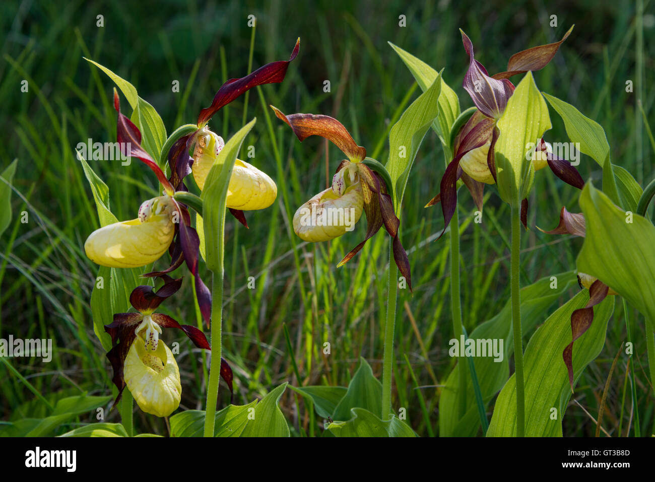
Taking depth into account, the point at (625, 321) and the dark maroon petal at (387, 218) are 19.7 cm apart.
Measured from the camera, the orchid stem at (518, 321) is 38.5 cm away.
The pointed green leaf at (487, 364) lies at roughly 45.6 cm from the camera.
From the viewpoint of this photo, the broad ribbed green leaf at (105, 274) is 41.2 cm away.
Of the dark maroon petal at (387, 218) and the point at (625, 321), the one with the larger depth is the point at (625, 321).
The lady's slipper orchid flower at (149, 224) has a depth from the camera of 38.0 cm.
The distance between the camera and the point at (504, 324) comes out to 44.9 cm.
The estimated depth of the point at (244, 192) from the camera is 39.9 cm.
